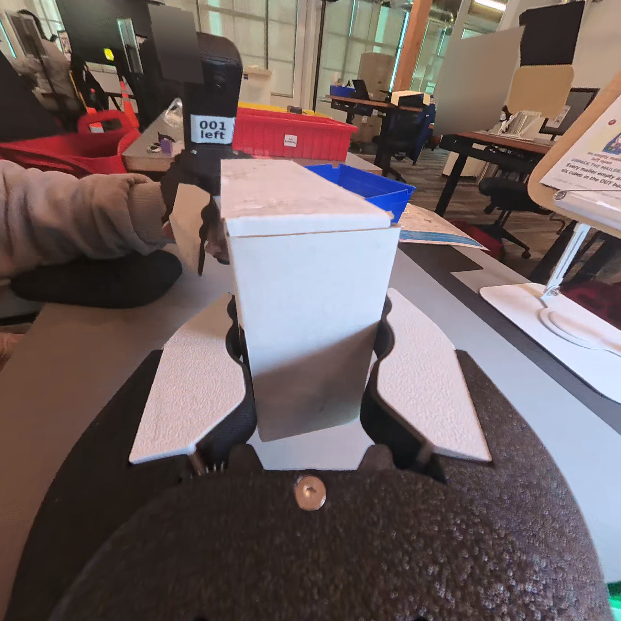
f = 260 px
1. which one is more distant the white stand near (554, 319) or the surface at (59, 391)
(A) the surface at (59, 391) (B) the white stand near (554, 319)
(B)
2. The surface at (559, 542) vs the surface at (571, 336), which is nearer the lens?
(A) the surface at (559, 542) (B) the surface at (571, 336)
(A)
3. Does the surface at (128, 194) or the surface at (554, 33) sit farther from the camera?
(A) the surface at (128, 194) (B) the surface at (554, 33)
(B)
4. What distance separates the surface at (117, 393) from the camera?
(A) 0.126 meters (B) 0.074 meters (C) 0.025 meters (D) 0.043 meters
(B)
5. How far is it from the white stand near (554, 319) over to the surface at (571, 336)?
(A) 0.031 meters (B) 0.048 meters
(A)
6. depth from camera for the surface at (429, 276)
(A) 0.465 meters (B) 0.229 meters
(A)
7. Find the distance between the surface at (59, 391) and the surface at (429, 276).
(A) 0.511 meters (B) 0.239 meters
(A)
